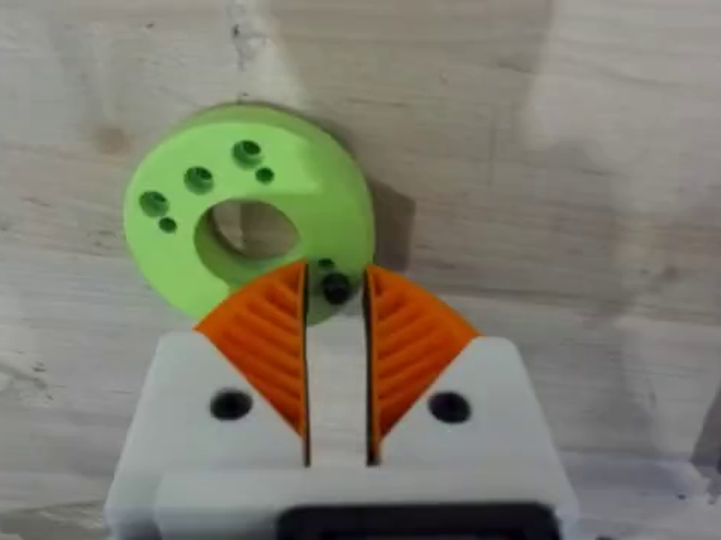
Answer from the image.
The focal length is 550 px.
**How long would a straight line from point (x=490, y=251) to the small dark screw located at (x=332, y=288) be? Use a full sentence.**
The distance from point (x=490, y=251) to the small dark screw located at (x=332, y=288) is 6.7cm.

**How far does the camera sit from the small dark screw located at (x=332, y=288)? Use a full sentence.**
The small dark screw located at (x=332, y=288) is at a depth of 19.5cm.

**Find how much deeper point (x=436, y=29) is than point (x=508, y=437) in this image. Use a full sentence.**
The distance from the camera to point (x=436, y=29) exceeds that to point (x=508, y=437) by 5.4cm.

